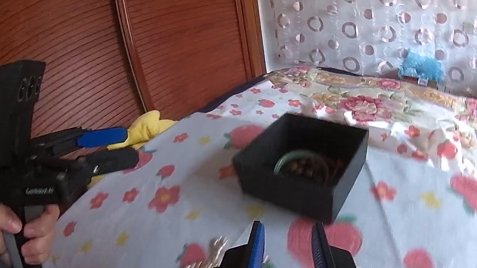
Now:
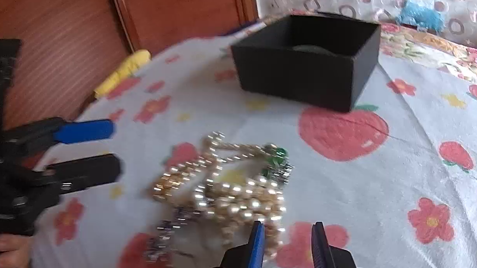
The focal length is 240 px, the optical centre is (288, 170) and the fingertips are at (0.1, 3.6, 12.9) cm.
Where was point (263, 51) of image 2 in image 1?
[258, 172]
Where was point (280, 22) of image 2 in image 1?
[276, 124]
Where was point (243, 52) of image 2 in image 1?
[242, 168]
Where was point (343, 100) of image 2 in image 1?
[325, 217]
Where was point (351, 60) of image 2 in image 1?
[331, 192]
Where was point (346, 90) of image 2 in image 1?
[328, 210]
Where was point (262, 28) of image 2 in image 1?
[259, 133]
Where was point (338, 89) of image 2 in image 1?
[321, 210]
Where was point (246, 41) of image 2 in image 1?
[244, 155]
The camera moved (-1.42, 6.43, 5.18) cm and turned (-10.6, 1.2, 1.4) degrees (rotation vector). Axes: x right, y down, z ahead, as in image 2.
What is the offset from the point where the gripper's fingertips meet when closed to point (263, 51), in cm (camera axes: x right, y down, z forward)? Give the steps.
Same point in image 1: (258, 172)
Lens distortion: too large to triangulate
Estimated depth: about 20.1 cm
Right of the camera: about -2.3 cm
Down from the camera: about -11.1 cm
Offset = (right, down, depth) - fingertips = (-2.3, -11.1, 20.1) - (0.1, 3.6, 12.9) = (-2.4, -14.7, 7.2) cm
Would closing now pinch that exact spot? no
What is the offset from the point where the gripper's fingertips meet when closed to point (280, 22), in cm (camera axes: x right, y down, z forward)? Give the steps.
Same point in image 1: (276, 124)
Lens distortion: too large to triangulate
Estimated depth: about 26.5 cm
Right of the camera: about -1.0 cm
Down from the camera: about -19.1 cm
Offset = (right, down, depth) - fingertips = (-1.0, -19.1, 26.5) - (0.1, 3.6, 12.9) = (-1.1, -22.7, 13.6) cm
Would closing now pinch that exact spot? no
